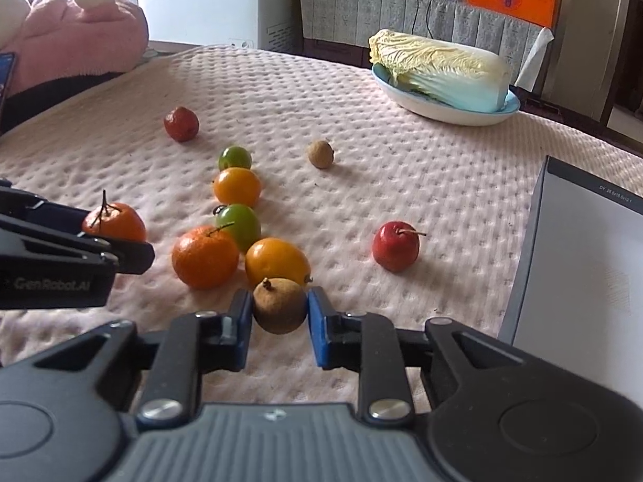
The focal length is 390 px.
3D dist the brown kiwi-like fruit at pixel column 280, row 302 to the pink plush at pixel column 91, row 32: 48 cm
lens-to-brown kiwi-like fruit at pixel column 280, row 302 distance: 13 cm
the smooth orange at pixel column 205, row 255 depth estimate: 21 cm
the smooth orange at pixel column 205, row 255 measured width: 4 cm
